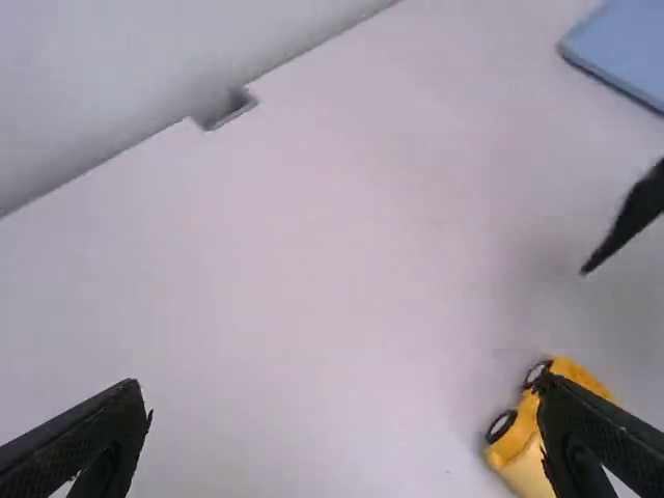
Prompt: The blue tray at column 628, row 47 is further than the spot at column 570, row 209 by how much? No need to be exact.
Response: 140 millimeters.

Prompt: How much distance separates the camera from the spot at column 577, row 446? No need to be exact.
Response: 81 millimeters.

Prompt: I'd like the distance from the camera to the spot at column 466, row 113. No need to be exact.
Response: 433 millimeters.

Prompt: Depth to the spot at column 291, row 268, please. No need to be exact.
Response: 324 millimeters.

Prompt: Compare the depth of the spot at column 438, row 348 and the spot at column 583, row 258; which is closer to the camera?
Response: The spot at column 438, row 348.

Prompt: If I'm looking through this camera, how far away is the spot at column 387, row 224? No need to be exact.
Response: 353 millimeters.

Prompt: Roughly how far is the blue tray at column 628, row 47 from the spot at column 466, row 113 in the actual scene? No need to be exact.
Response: 281 millimeters.

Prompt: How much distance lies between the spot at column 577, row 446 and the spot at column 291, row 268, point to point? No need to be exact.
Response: 260 millimeters.

